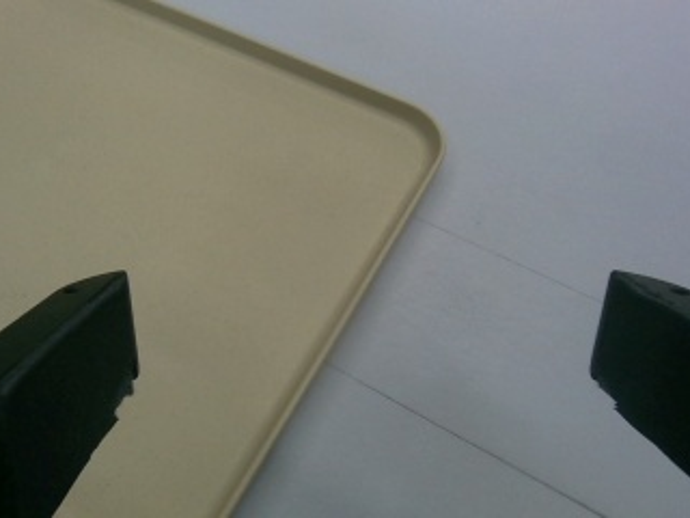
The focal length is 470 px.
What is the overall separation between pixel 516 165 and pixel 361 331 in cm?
14.1

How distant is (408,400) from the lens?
0.207m

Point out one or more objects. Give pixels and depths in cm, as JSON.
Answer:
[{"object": "tray", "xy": [130, 182], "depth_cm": 25.0}]

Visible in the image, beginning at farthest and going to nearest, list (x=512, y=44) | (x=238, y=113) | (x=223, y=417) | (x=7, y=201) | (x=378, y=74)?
(x=512, y=44), (x=378, y=74), (x=238, y=113), (x=7, y=201), (x=223, y=417)

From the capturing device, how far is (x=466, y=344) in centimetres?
22.3

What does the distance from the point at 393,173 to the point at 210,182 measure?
102 mm

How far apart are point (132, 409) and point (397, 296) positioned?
130 mm

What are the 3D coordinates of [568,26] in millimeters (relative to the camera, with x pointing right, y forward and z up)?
(160, 346, 167)

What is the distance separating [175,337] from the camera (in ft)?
0.686

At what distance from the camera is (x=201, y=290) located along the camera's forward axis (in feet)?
0.729

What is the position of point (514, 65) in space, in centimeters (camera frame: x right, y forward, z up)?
(11.3, 32.0, 12.9)

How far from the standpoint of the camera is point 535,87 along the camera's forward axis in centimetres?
31.1

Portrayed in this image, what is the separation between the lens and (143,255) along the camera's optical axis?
0.749 ft

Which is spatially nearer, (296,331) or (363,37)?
(296,331)

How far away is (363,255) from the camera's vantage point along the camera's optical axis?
0.239 metres

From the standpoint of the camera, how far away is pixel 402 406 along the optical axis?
20.5 centimetres

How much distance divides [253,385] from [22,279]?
12.5cm

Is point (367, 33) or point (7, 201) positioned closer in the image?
point (7, 201)
